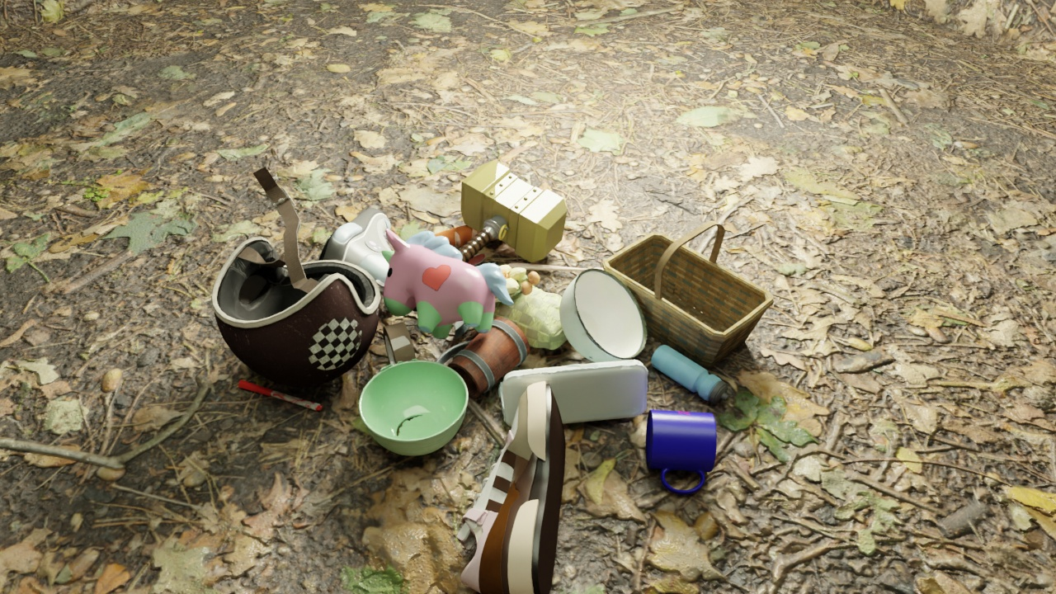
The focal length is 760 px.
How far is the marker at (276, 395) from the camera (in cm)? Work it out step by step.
Edges: (238, 383), (322, 408)
True size across the view ≈ 13.2 cm
Size in the image = √((322 − 238)² + (408 − 383)²) = 88 px
Distance = focal length × true size / size in the image = 760 × 13.2 / 88 = 114.0 cm
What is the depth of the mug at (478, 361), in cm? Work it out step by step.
Edges: (460, 375), (524, 332)
True size across the view ≈ 11.8 cm
Size in the image = √((524 − 460)² + (375 − 332)²) = 77 px
Distance = focal length × true size / size in the image = 760 × 11.8 / 77 = 116.5 cm
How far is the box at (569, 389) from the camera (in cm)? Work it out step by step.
Edges: (501, 401), (648, 387)
True size across the view ≈ 21.5 cm
Size in the image = √((648 − 501)² + (401 − 387)²) = 148 px
Distance = focal length × true size / size in the image = 760 × 21.5 / 148 = 110.4 cm
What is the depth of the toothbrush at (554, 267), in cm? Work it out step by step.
Edges: (512, 262), (598, 268)
True size across the view ≈ 15.8 cm
Size in the image = √((598 − 512)² + (268 − 262)²) = 86 px
Distance = focal length × true size / size in the image = 760 × 15.8 / 86 = 139.6 cm
